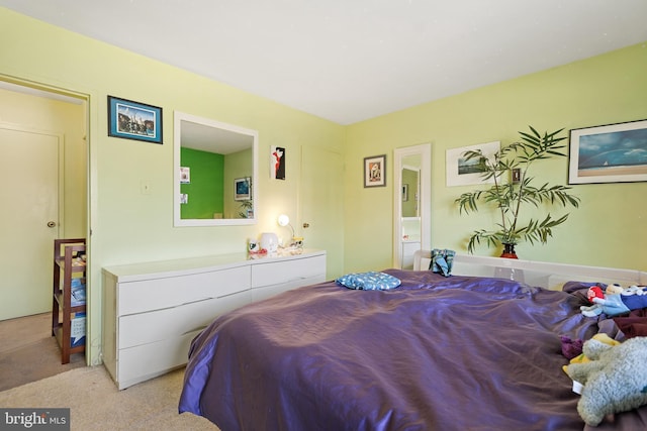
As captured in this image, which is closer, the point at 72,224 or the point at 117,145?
the point at 117,145

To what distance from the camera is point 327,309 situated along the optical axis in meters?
1.38

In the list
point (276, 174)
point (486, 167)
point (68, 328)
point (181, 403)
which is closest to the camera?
point (181, 403)

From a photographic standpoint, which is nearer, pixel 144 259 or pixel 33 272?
pixel 144 259

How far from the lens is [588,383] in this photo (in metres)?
0.68

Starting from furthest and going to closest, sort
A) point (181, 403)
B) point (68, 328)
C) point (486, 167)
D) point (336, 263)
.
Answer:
point (336, 263), point (486, 167), point (68, 328), point (181, 403)

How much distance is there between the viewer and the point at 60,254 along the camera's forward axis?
2471mm

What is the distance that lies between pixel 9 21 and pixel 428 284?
126 inches

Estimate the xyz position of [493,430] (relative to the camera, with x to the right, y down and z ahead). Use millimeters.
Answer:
(375, 473, 624)

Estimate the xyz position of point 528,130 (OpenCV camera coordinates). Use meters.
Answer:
(1.85, -0.77, 2.56)

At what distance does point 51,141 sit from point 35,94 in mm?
493

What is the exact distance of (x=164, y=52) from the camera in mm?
2270

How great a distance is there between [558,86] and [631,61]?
424mm

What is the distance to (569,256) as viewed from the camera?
2.37 metres

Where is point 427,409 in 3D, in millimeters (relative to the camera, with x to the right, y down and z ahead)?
(255, 477, 698)

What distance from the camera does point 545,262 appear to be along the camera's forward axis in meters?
2.22

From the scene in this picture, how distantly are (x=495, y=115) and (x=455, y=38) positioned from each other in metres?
1.04

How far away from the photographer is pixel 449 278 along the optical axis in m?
1.98

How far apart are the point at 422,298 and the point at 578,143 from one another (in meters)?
2.00

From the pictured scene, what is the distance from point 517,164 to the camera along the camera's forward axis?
8.55ft

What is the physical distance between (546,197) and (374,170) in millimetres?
1830

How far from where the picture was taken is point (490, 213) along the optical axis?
109 inches

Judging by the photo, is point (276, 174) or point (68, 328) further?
point (276, 174)
